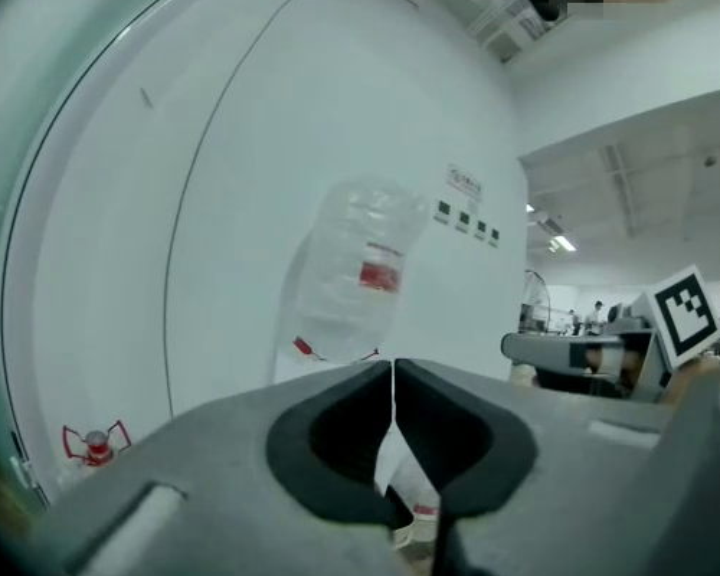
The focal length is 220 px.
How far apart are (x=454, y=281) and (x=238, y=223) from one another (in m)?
0.867

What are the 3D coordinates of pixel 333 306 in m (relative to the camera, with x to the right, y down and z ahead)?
(-0.059, 0.040, 0.481)

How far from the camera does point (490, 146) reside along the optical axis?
3.296 ft

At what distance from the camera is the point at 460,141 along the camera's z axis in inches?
35.41

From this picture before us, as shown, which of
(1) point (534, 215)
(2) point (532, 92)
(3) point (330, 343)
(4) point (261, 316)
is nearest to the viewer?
(3) point (330, 343)

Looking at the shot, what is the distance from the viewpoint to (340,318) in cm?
48.8

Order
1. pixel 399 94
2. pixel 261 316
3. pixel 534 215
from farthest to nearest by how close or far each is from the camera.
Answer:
1. pixel 534 215
2. pixel 399 94
3. pixel 261 316

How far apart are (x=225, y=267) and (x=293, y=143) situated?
447mm

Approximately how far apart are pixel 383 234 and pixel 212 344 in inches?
22.58

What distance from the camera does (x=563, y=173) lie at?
2.248 m

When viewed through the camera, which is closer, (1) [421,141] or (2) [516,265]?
(1) [421,141]

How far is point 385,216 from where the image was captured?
18.84 inches

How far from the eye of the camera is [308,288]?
0.506 meters

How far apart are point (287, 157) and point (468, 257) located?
0.880 meters

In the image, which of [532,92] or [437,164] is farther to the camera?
[532,92]

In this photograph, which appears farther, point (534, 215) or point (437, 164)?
point (534, 215)

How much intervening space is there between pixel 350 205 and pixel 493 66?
6.923ft

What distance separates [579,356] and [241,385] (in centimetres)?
76.7

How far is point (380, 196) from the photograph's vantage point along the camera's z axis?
0.475 m

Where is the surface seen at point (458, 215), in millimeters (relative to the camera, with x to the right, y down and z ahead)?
(462, -340, 911)

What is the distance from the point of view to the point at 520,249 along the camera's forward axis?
45.40 inches

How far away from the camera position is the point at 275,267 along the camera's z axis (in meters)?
0.642

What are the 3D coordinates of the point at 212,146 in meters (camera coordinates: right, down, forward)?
(-0.472, -0.412, 0.528)
